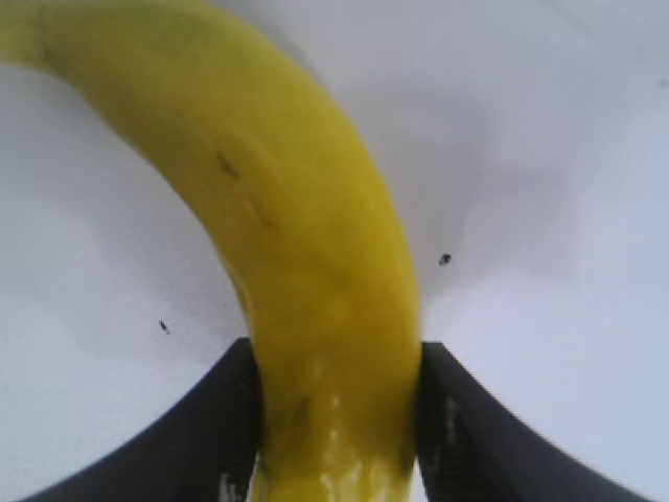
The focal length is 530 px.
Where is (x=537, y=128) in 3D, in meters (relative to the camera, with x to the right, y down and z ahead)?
(0.050, -0.028, 0.134)

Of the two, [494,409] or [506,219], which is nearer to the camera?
[494,409]

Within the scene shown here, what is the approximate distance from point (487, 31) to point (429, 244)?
0.053m

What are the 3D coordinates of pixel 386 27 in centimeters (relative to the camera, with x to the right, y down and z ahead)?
(1.1, -5.0, 12.7)

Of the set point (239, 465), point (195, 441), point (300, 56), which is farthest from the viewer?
point (300, 56)

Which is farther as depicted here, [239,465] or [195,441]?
[239,465]

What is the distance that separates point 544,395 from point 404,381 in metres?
0.063

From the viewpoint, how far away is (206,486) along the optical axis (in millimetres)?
73

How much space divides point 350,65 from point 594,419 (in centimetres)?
11.5

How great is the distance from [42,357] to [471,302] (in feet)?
0.366

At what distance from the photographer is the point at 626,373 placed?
147 millimetres

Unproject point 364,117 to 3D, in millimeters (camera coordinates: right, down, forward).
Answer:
(6, -29, 130)

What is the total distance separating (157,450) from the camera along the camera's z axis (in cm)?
7.5

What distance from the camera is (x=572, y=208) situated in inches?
5.43

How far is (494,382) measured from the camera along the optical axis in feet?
0.479

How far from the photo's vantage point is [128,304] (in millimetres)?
137

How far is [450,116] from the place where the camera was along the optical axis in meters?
0.132

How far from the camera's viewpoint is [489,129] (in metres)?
0.133

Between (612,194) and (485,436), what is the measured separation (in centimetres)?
8.5

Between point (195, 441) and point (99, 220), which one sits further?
point (99, 220)

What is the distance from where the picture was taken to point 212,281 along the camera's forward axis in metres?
0.137

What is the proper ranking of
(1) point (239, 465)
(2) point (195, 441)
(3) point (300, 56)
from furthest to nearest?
(3) point (300, 56)
(1) point (239, 465)
(2) point (195, 441)
